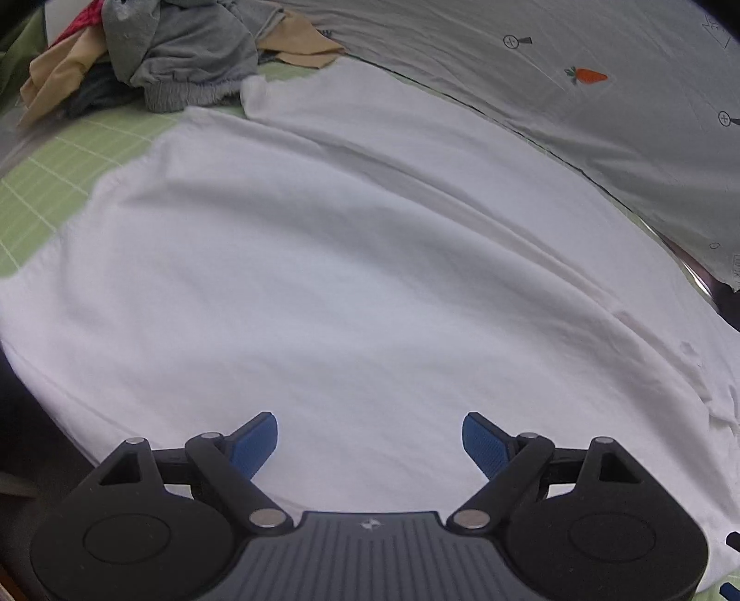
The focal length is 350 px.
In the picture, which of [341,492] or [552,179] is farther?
[552,179]

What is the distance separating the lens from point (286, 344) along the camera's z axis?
7.65 inches

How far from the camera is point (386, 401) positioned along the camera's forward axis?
0.630ft

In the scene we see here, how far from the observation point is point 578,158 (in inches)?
18.73

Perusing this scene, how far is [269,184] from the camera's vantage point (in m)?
0.253

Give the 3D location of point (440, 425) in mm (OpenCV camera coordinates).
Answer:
(41, 50, 192)

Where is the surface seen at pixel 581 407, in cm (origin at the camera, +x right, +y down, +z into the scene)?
(15.9, 5.1, 22.1)

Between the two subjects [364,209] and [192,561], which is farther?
[364,209]

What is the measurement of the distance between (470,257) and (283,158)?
19.3cm

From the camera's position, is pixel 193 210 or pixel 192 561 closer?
pixel 192 561

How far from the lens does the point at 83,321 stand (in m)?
0.167

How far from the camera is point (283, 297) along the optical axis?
0.697 ft

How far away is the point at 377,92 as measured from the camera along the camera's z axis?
39.2 cm

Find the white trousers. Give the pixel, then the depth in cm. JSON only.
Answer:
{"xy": [347, 259], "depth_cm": 24.2}

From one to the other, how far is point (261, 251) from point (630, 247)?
0.491m

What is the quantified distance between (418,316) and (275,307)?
91mm

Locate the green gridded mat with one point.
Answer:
(42, 180)

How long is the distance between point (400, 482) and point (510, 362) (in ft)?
0.362

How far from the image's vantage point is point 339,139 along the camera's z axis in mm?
310
